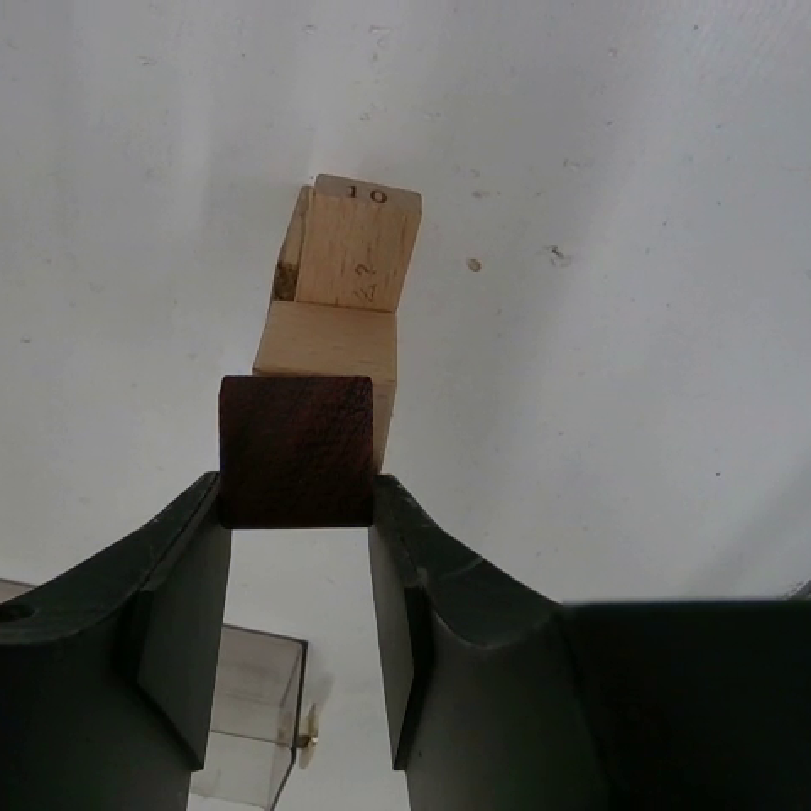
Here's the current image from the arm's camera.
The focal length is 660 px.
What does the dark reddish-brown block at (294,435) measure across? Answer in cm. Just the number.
2.9
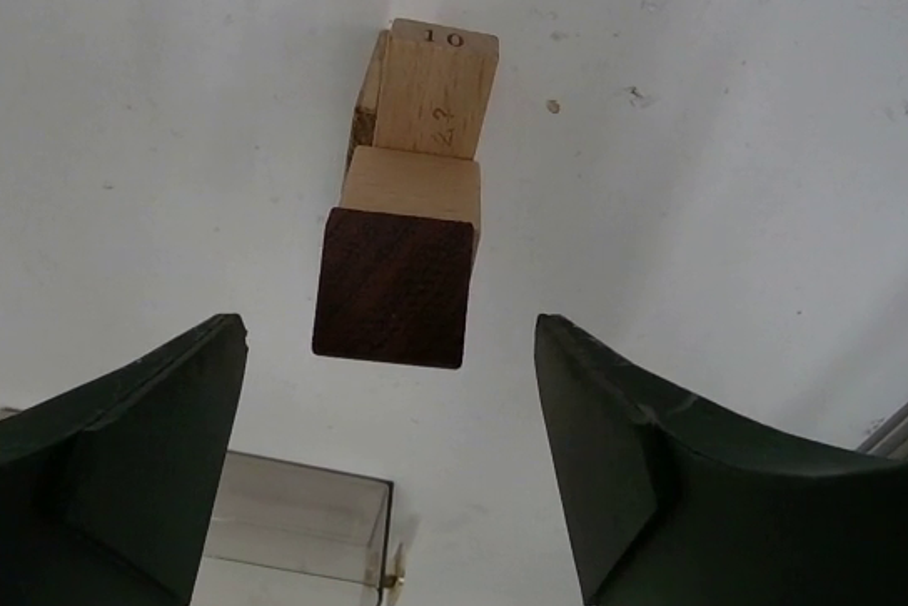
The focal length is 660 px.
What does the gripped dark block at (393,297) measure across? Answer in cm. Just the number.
3.0
